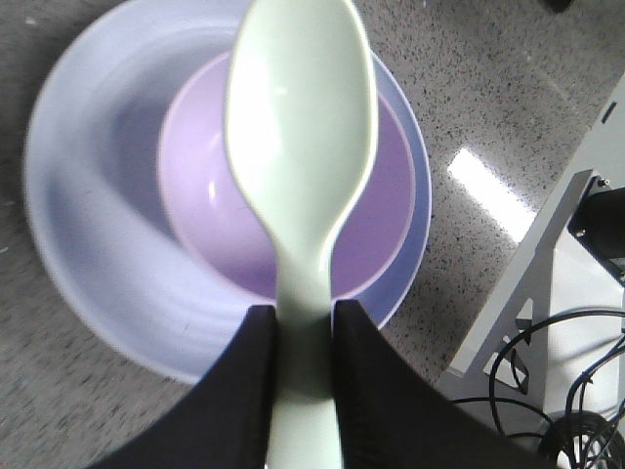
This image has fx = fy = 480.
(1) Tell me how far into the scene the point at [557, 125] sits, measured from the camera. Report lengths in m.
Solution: It's 0.387 metres away.
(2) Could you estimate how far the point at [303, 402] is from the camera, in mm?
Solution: The depth is 102 millimetres.
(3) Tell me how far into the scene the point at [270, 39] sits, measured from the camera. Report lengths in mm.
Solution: 127 millimetres, roughly.
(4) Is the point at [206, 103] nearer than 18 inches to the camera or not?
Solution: Yes
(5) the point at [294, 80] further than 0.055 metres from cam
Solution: Yes
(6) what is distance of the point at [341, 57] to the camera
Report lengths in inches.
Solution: The camera is 5.0 inches from the point at [341, 57].
